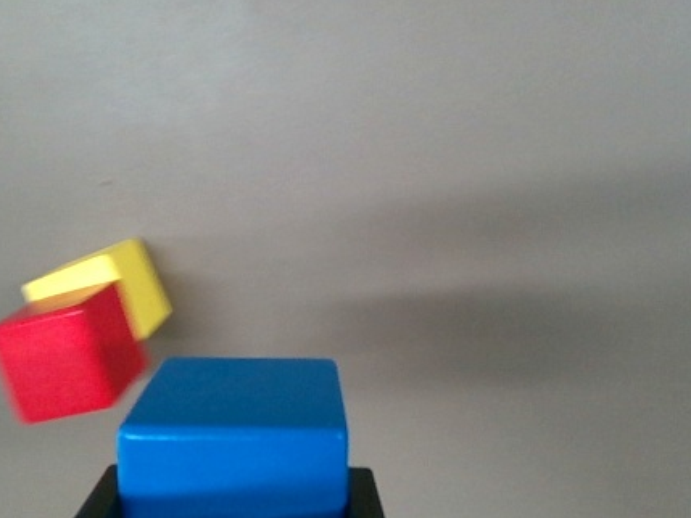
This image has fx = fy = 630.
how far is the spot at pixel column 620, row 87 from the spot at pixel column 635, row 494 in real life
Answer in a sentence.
A string stretched from the spot at pixel column 635, row 494 to the spot at pixel column 620, row 87 would measure 23.4 cm.
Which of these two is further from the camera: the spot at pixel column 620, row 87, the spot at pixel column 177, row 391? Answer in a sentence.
Ranking the spot at pixel column 620, row 87 and the spot at pixel column 177, row 391 by depth, the farther comes out as the spot at pixel column 620, row 87.
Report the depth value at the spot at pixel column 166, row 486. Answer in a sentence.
Measured from the camera, the spot at pixel column 166, row 486 is 13.0 cm away.
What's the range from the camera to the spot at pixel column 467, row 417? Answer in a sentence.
From the viewpoint of this photo, the spot at pixel column 467, row 417 is 37.2 cm away.
